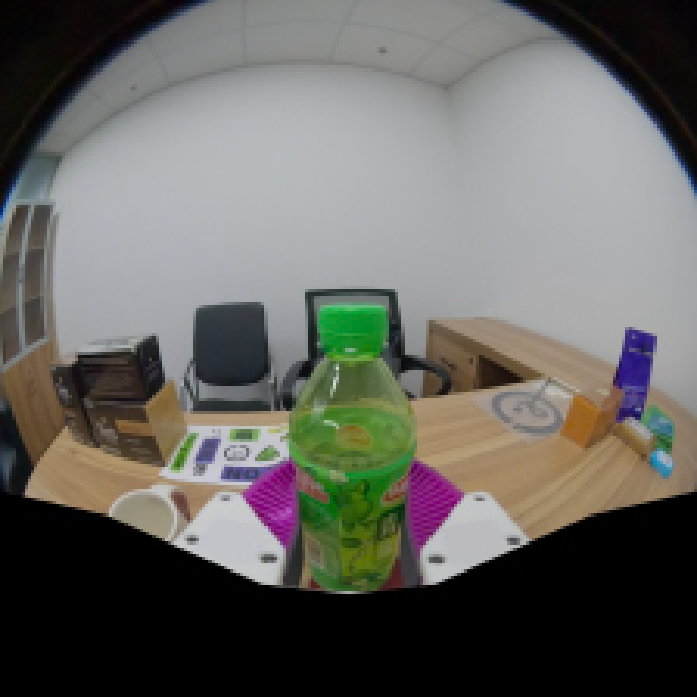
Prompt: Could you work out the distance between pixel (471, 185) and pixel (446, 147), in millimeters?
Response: 342 mm

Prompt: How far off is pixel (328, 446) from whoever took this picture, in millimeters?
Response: 91 mm

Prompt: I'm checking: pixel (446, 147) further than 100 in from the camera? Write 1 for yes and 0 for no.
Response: 0

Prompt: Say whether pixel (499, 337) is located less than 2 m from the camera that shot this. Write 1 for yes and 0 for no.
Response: 1

